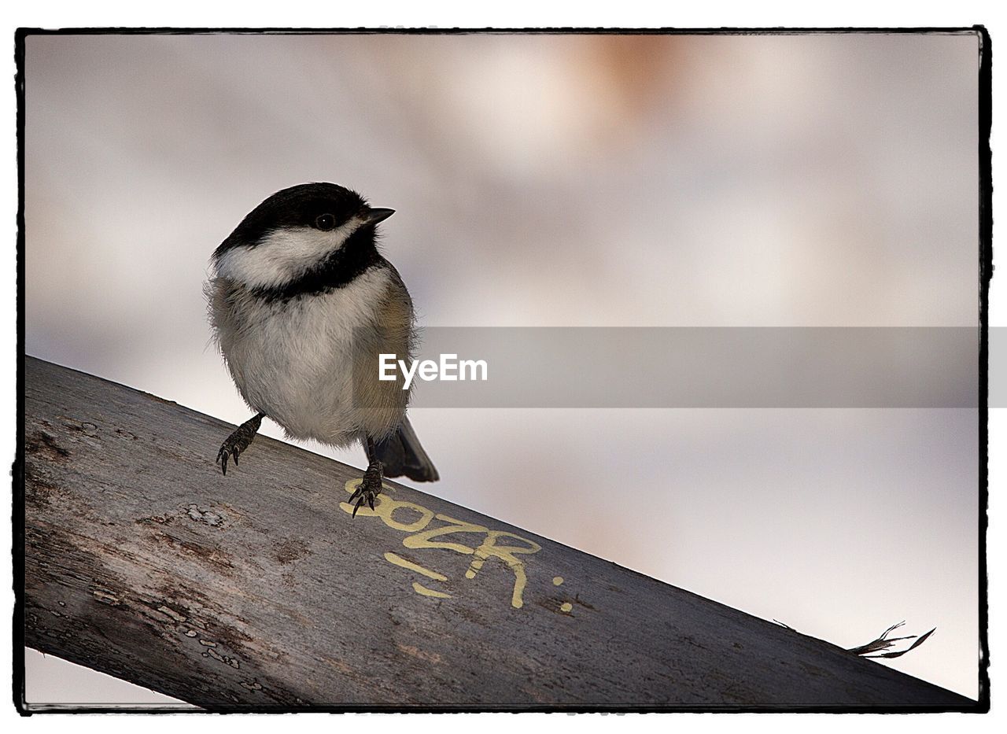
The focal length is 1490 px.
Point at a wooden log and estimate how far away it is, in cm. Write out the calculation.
Location: (362, 583)
Edge pixels: (31, 513), (975, 702)
Apparent size = √((975 - 31)² + (702 - 513)²) = 963 px
Real size ≈ 26.0 cm
Distance from the camera = focal length × real size / apparent size = 1490 × 26.0 / 963 = 40.2 cm
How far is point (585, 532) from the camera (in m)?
0.431
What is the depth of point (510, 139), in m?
0.434
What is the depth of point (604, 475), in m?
0.433
